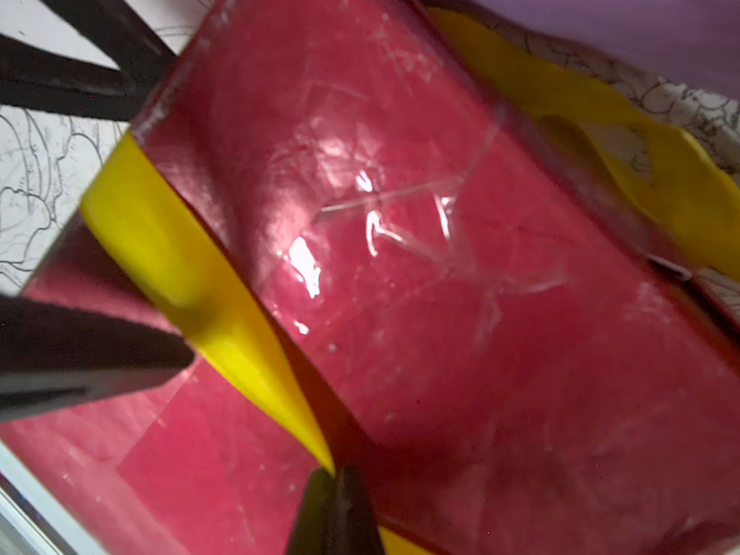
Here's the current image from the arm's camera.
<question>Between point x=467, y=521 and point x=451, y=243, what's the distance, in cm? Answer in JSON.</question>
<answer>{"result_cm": 5.4}</answer>
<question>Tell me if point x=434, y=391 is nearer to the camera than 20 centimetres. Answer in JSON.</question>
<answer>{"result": true}</answer>
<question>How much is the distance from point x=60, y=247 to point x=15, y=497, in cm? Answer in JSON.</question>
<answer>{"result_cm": 20.2}</answer>
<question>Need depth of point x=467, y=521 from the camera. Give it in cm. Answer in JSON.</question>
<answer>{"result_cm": 10.0}</answer>
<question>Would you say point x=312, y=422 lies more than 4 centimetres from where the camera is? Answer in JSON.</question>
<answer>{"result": true}</answer>
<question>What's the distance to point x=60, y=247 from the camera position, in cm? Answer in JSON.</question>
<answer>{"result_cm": 9.4}</answer>
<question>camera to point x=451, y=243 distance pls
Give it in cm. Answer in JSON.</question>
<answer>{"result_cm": 8.5}</answer>
